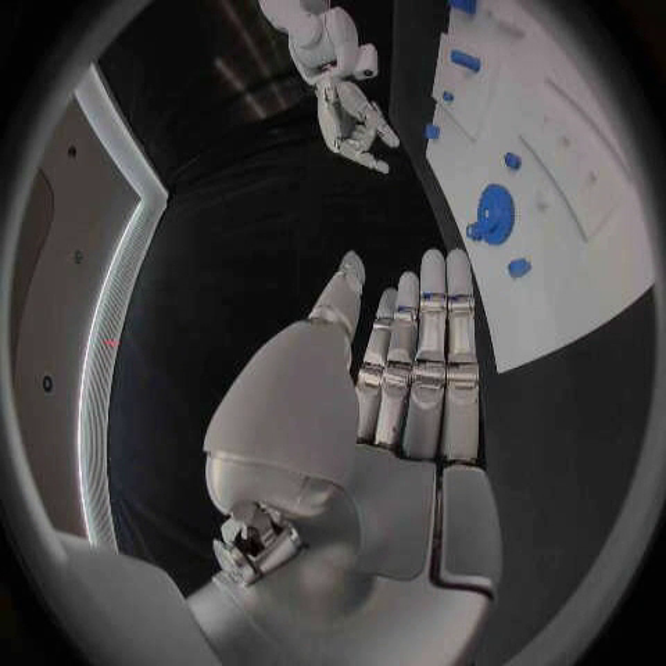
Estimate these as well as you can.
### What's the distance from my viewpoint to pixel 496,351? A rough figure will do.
19 cm

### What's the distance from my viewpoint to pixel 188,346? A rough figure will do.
64 cm

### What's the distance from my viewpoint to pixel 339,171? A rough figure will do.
96 cm

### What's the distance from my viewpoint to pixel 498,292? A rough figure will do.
18 cm

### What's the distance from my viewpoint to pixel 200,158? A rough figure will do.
117 cm

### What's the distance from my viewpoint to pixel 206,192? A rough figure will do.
106 cm

